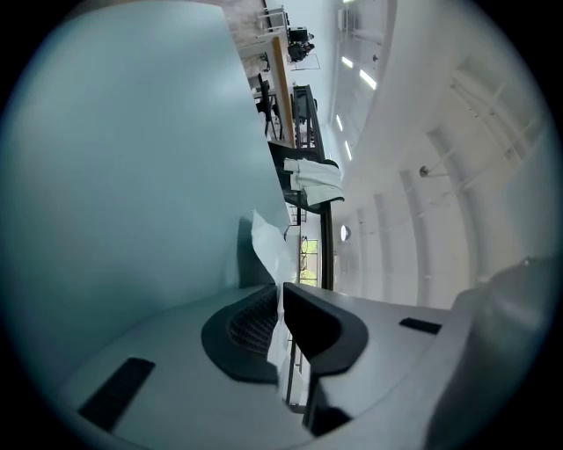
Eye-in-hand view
Which one is more distant from the lens: point [361, 147] or point [387, 136]? Answer in a sentence. Of point [361, 147] and point [387, 136], the more remote from the camera is point [361, 147].
Point [361, 141] closer than point [330, 199]? Return a boolean. False
Distance between point [299, 185] and point [330, 199] please
Measure in feet. Tell me briefly. Straight-line distance, point [299, 185] to point [330, 199]: 0.7 ft.
How far back is point [368, 229] relative to point [299, 185], as seen by the camera (feet)? Answer in a sentence. Relative to the camera, point [368, 229] is deeper than point [299, 185] by 12.5 ft.
Report the depth value at point [398, 237]. Measure in feet. Answer in a sentence. The z-distance from the camera to point [398, 237] is 10.4 ft.
Estimate the real-world distance between point [361, 147] and point [398, 237]. Measure in feet. Answer in a sentence. Measured point to point, point [361, 147] and point [398, 237] are 9.2 ft apart.
